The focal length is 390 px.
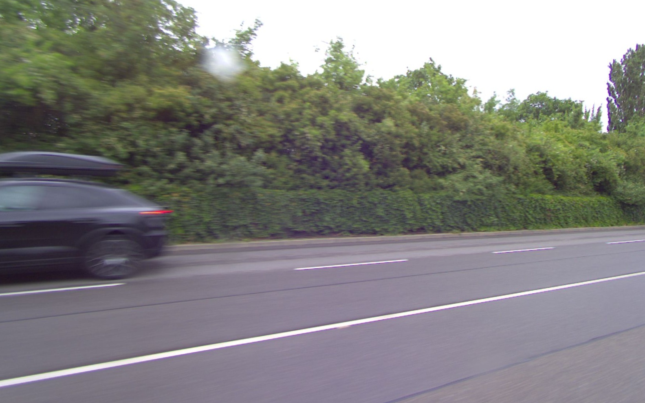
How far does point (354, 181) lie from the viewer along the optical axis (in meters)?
14.1

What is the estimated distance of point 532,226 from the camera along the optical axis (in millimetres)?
16733

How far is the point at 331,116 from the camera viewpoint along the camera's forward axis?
13.0 m

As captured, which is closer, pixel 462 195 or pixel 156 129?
pixel 156 129

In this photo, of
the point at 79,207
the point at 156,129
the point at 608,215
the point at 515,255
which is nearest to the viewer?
the point at 79,207

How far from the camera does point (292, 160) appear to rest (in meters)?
12.5

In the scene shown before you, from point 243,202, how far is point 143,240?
4556 mm

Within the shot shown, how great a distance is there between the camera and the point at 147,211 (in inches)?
274

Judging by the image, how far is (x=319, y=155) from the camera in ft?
43.2

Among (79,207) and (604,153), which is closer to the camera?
(79,207)

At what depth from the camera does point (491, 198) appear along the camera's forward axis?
16.4 metres

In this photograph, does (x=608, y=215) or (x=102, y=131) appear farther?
(x=608, y=215)

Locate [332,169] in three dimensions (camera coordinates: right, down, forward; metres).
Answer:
(0.34, -1.03, 13.08)

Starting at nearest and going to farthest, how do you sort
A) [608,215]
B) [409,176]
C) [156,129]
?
[156,129] < [409,176] < [608,215]

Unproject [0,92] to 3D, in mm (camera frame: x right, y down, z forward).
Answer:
(-7192, -2346, 8966)

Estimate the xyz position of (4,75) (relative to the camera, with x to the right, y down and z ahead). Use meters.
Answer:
(-7.11, -2.72, 8.99)

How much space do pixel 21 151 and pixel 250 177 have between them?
18.2 feet

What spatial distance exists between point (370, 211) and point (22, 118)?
9.91m

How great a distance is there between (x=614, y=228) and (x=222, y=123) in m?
18.3

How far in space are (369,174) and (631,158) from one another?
18.5 metres

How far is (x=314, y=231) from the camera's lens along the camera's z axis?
12.3m

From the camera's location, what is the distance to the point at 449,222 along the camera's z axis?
15.0 meters

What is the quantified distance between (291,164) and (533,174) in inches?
523
